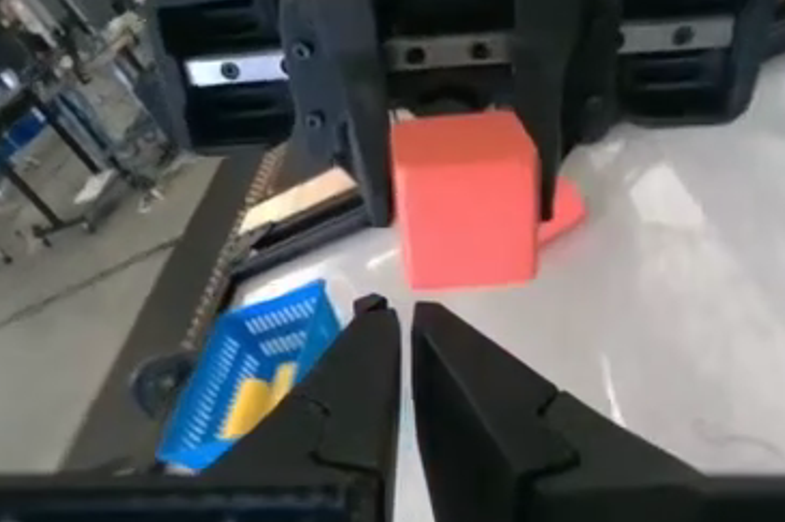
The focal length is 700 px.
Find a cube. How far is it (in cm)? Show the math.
Location: (463, 200)
Edges: (462, 114), (472, 285)
Apparent span = √((472 - 462)² + (285 - 114)²) = 171 px
Physical span ≈ 3.8 cm
Distance from the camera = focal length × physical span / apparent span = 700 × 3.8 / 171 = 15.6 cm
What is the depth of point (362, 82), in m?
0.19
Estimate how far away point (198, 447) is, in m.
0.49
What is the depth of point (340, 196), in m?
0.78
